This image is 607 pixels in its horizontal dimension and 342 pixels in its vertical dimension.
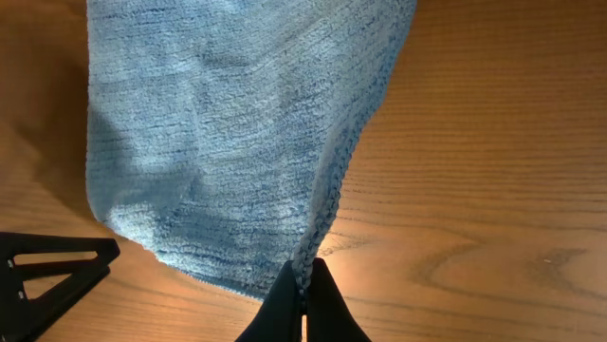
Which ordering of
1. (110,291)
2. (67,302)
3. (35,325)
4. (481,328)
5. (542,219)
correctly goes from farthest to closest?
(110,291)
(481,328)
(542,219)
(67,302)
(35,325)

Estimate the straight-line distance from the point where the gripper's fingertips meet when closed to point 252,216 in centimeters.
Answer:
14.7

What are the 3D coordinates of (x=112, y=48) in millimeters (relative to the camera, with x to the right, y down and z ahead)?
(-145, -93, 235)

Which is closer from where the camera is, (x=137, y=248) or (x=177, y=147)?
(x=177, y=147)

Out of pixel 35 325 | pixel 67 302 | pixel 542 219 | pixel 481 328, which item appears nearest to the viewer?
pixel 35 325

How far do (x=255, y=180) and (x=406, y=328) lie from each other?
0.637 ft

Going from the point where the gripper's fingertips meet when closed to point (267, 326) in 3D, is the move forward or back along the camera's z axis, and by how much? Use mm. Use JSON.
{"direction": "back", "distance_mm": 35}

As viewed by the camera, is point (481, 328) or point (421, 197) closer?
point (421, 197)

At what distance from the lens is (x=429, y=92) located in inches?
8.54

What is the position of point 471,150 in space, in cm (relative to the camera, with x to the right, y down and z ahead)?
(12.6, -1.4, 22.5)

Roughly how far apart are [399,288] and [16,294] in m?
0.274

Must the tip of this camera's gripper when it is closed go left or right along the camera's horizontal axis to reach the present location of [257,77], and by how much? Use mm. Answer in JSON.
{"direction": "left", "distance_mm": 31}

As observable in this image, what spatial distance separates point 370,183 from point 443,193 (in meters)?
0.056

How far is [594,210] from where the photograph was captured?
0.740 feet

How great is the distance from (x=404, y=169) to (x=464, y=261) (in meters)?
0.095

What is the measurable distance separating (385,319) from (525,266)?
0.408ft

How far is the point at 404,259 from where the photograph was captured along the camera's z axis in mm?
259

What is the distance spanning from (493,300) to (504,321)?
0.078 ft

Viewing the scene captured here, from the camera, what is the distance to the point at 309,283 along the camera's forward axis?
0.077 m

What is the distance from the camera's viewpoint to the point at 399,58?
21.3 cm

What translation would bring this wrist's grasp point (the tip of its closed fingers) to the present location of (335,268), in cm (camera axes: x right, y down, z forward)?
(3.1, 5.2, 17.5)

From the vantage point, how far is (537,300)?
253mm

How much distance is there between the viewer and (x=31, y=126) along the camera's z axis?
0.888 ft

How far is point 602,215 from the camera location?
0.740 feet

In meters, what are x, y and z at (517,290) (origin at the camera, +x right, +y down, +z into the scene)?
(0.180, 0.100, 0.252)

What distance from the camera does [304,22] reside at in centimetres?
20.7

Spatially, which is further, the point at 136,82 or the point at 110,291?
the point at 110,291
